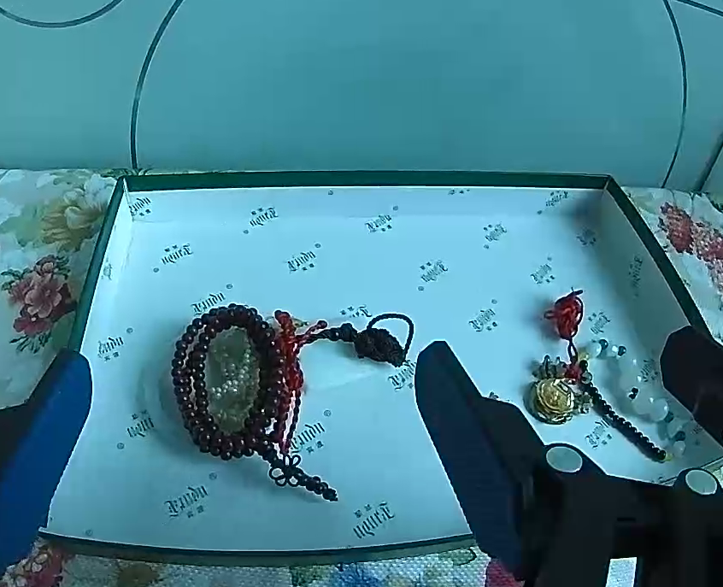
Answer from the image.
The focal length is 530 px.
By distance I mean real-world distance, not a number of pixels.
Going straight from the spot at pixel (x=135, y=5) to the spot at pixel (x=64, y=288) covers 0.19 meters.
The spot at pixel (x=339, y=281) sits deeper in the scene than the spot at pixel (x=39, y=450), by 0.21 meters.
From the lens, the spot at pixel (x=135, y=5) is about 0.28 meters away.
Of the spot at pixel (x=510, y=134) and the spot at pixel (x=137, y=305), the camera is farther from the spot at pixel (x=510, y=134).
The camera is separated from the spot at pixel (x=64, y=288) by 0.26 meters.
